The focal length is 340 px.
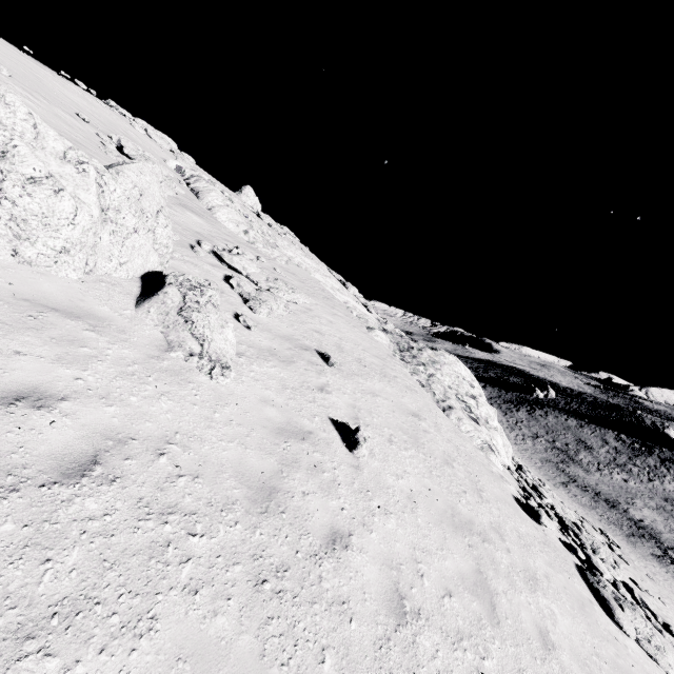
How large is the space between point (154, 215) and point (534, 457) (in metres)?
54.0

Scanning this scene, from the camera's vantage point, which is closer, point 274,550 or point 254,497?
point 274,550

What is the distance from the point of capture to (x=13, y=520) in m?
2.88

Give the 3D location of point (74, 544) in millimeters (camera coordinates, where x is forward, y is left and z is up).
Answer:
(2977, 2321, -1837)

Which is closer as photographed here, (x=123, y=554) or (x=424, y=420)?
(x=123, y=554)

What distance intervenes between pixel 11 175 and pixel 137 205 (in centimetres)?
238

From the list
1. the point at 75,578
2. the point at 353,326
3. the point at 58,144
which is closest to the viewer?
the point at 75,578

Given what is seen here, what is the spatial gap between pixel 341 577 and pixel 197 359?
13.8 feet

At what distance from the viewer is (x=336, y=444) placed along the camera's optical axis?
6891 millimetres

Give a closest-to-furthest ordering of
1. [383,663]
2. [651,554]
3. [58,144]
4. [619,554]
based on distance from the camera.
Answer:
[383,663], [58,144], [619,554], [651,554]

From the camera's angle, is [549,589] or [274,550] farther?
[549,589]

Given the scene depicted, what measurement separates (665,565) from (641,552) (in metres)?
1.65

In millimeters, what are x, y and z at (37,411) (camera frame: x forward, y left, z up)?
(3812, 3390, -840)

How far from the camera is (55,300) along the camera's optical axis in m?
5.43

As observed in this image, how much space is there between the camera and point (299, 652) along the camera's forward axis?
10.8 ft

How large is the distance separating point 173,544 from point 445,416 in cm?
1265

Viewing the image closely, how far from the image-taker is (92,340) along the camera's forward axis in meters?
5.20

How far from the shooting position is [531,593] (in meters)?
6.70

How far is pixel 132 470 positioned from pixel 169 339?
3.00 metres

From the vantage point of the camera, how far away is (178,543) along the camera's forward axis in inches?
137

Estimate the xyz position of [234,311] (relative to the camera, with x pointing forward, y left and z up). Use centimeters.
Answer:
(943, 287, 72)

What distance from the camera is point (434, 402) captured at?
49.1 feet

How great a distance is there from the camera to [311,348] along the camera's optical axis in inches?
420
